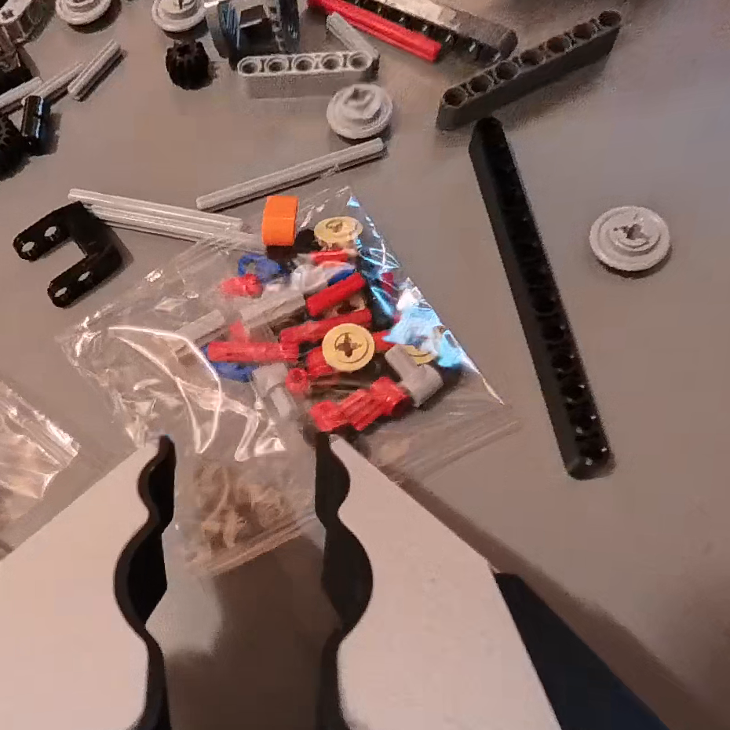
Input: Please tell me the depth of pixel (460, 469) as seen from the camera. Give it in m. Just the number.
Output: 0.161
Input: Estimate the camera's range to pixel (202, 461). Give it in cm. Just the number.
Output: 15.7
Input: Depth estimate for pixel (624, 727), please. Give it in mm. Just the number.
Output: 70
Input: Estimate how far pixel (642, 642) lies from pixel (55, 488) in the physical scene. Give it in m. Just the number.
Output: 0.146
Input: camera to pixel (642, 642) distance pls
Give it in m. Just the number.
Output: 0.143
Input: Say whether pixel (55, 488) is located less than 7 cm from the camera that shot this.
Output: no
